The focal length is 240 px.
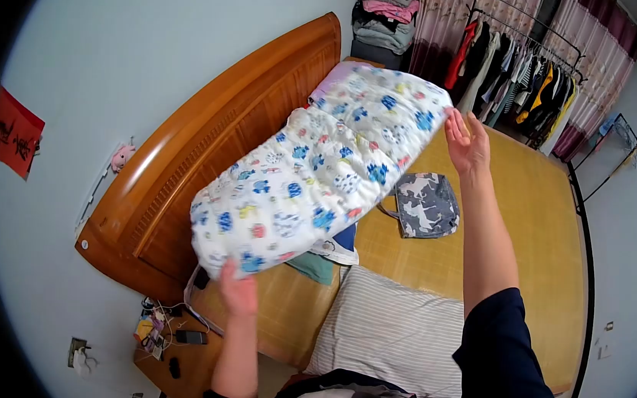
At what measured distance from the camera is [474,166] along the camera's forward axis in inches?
12.98

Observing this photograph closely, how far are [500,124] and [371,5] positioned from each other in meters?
1.656

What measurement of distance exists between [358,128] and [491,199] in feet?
0.904

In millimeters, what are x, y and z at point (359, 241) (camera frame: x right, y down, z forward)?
(159, 168, 915)

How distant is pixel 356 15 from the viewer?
5.075ft

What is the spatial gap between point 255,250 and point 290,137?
0.289 meters

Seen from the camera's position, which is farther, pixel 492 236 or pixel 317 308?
pixel 317 308

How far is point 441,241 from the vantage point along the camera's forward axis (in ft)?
3.007

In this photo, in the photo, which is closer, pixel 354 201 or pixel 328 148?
pixel 354 201

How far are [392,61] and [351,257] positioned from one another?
6.272 ft

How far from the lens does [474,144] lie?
330mm

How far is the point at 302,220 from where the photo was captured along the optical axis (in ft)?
1.198

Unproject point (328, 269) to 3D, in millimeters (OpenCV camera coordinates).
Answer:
(33, 260, 843)

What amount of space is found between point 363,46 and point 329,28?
79.3 cm

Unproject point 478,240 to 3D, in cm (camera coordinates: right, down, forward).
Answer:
(23.5, 6.6, 28.9)

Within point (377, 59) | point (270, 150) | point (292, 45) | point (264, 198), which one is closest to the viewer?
point (264, 198)

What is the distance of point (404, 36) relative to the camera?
1602mm

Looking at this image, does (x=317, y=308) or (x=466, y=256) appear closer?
(x=466, y=256)

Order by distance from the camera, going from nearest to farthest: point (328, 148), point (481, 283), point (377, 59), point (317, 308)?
1. point (481, 283)
2. point (328, 148)
3. point (317, 308)
4. point (377, 59)

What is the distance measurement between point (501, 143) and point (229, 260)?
5.211ft

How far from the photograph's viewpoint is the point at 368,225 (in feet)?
3.100

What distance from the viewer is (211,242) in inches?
13.15

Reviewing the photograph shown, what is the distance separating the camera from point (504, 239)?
26.5 cm
